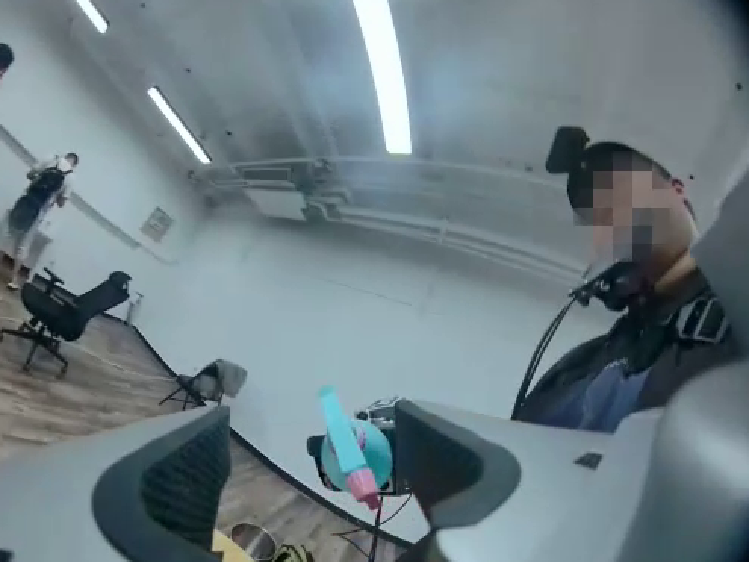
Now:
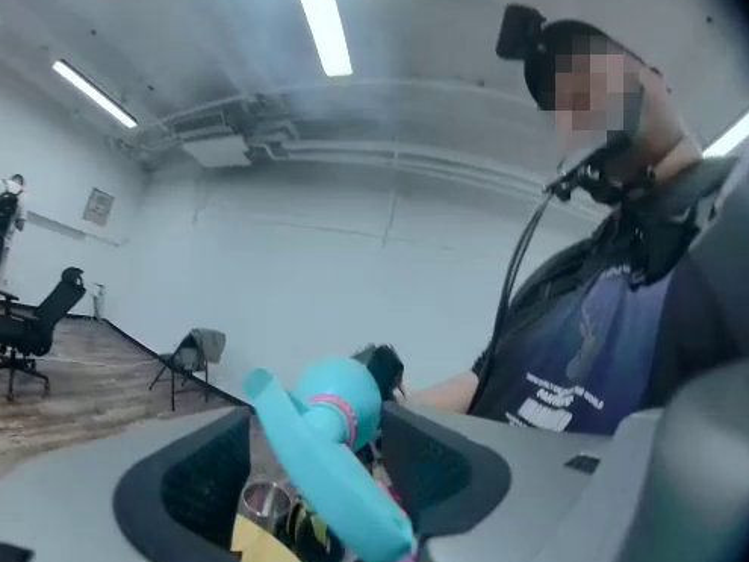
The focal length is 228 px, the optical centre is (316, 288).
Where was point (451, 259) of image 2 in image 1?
[485, 341]
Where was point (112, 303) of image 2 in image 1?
[147, 314]
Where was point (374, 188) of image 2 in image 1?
[417, 261]
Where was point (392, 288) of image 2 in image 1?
[421, 362]
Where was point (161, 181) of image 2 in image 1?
[220, 216]
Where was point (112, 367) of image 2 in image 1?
[130, 373]
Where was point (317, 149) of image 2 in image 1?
[368, 216]
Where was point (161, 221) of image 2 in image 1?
[212, 253]
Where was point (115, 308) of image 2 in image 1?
[148, 319]
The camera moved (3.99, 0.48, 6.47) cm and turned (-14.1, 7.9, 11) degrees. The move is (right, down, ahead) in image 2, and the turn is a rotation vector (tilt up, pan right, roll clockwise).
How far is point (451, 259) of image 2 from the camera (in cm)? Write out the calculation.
Same point in image 1: (485, 341)
Lens distortion: too large to triangulate
Depth ≈ 226.6 cm
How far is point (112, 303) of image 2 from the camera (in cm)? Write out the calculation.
Same point in image 1: (147, 314)
Lens distortion: too large to triangulate
Depth ≈ 368.6 cm
